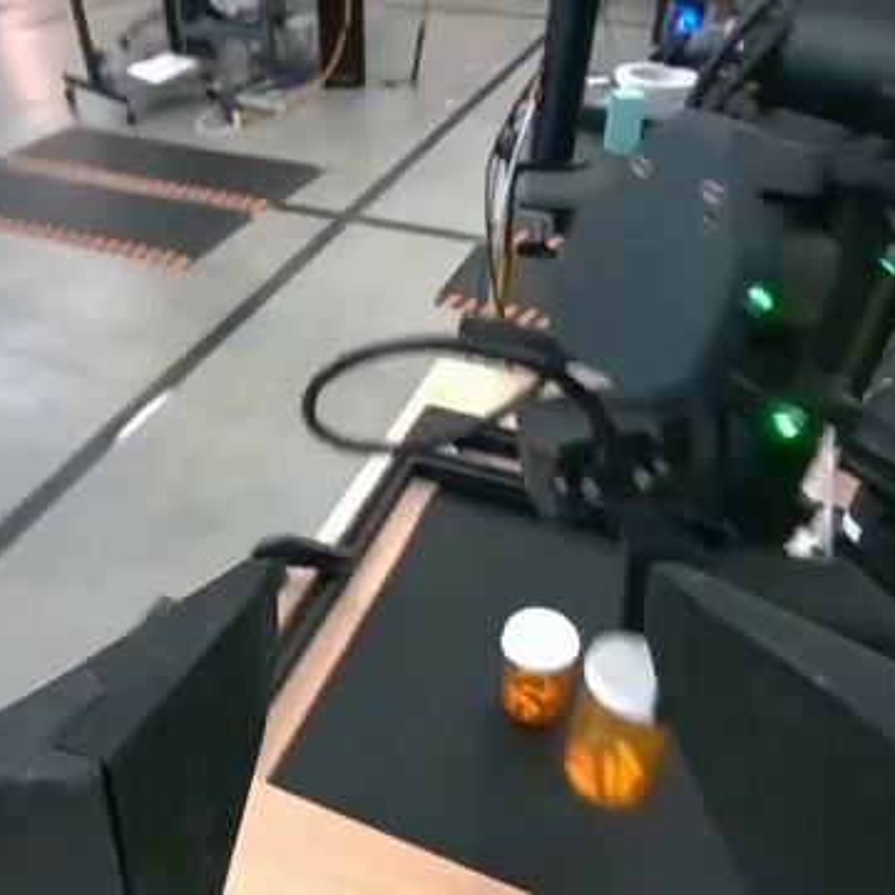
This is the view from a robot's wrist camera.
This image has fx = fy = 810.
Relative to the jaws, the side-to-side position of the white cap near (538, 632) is 7.7 cm right.
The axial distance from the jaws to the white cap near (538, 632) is 32.8 cm.
